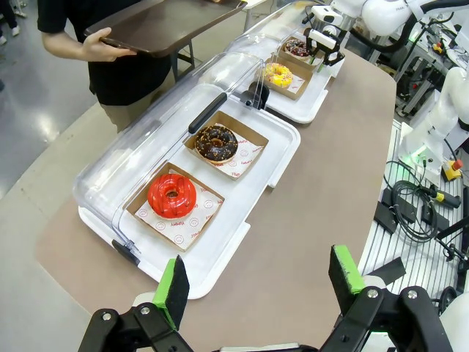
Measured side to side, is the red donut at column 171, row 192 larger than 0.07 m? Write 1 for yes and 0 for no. 1
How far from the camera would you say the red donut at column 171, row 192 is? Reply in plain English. Relative to the camera, the red donut at column 171, row 192 sits at a depth of 0.497 m.
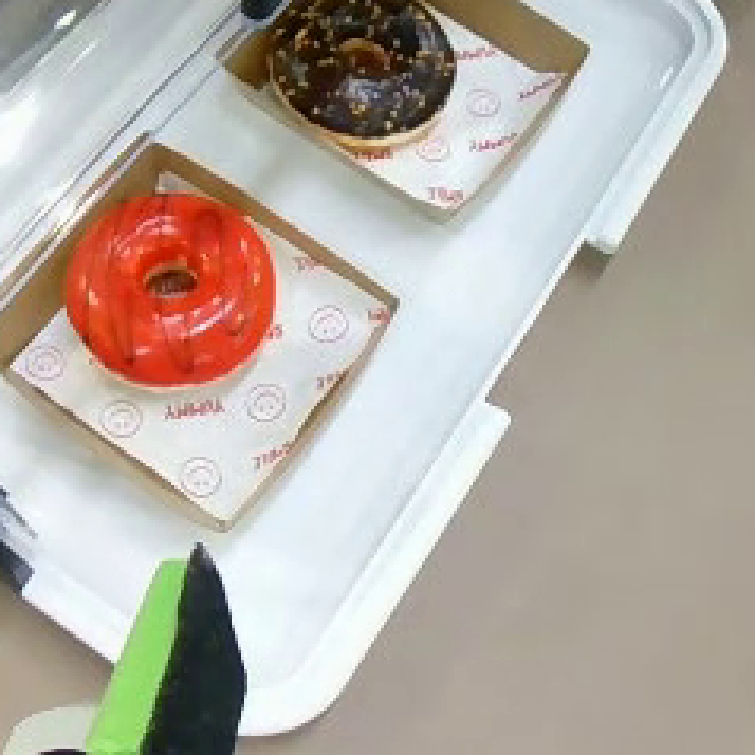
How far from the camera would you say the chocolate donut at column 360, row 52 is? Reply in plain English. Relative to the camera, the chocolate donut at column 360, row 52 sits at a depth of 0.569 m.
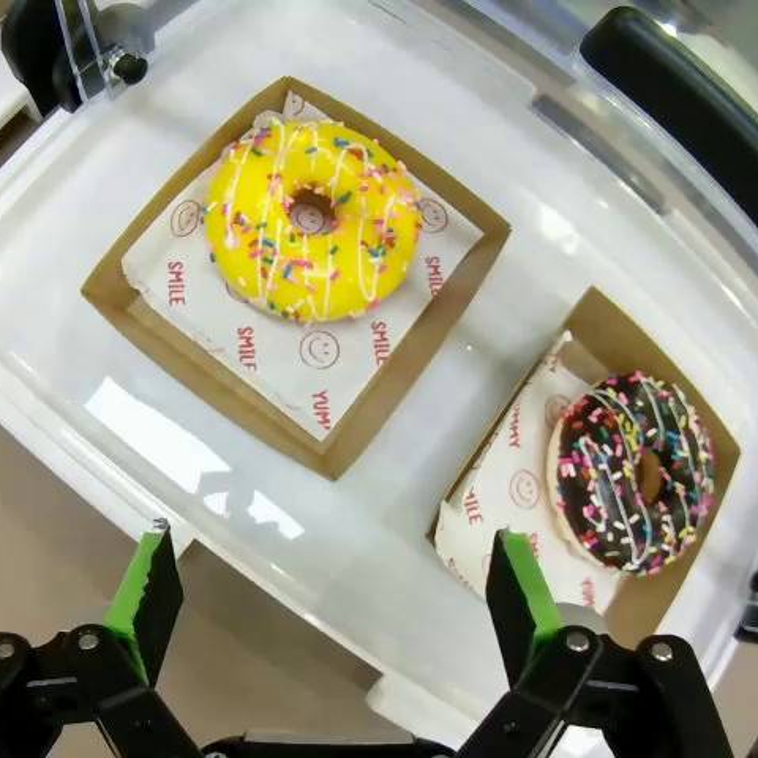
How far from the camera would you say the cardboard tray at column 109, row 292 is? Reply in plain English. Relative to the camera, the cardboard tray at column 109, row 292 sits at a depth of 0.228 m.
